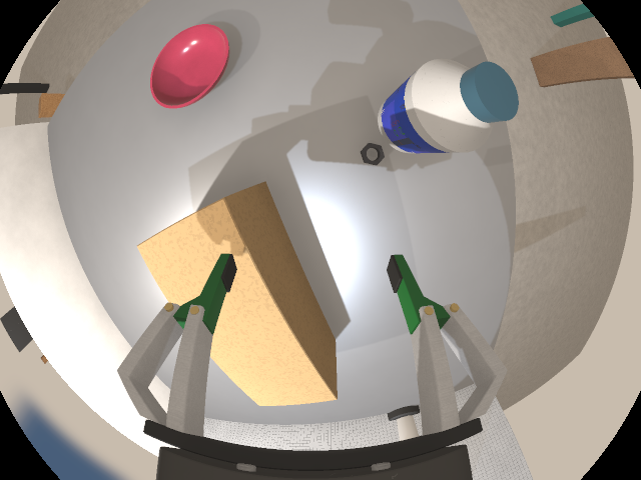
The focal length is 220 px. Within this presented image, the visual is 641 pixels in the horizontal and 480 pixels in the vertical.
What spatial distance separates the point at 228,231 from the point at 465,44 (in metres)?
0.309

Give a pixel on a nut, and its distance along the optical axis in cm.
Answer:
(379, 154), 19.0 cm

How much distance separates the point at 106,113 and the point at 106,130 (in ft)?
0.089

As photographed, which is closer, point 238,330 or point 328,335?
point 238,330

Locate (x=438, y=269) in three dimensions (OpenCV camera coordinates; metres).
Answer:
(0.141, 0.035, 0.236)

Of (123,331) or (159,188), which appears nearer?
(159,188)

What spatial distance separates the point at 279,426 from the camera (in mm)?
400

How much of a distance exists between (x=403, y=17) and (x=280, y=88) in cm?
16.1

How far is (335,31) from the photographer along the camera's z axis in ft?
0.489

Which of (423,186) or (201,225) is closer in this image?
(201,225)

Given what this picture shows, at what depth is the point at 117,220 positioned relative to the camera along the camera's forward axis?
8.88 inches

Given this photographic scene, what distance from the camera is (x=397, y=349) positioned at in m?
0.285

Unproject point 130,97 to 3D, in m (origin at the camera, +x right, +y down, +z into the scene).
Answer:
(-0.246, -0.185, 0.165)

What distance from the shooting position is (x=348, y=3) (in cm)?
13.3

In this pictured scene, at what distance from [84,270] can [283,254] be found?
0.469 metres

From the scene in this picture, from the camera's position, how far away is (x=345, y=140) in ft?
0.628

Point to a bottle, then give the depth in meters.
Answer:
[448,107], 0.085 meters

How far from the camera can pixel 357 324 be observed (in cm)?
26.7

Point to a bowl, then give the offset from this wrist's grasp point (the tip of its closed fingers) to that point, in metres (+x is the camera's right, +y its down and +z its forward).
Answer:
(189,66), offset (-0.137, -0.202, 0.033)

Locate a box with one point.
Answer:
(261, 302)

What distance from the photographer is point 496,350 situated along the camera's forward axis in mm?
1391
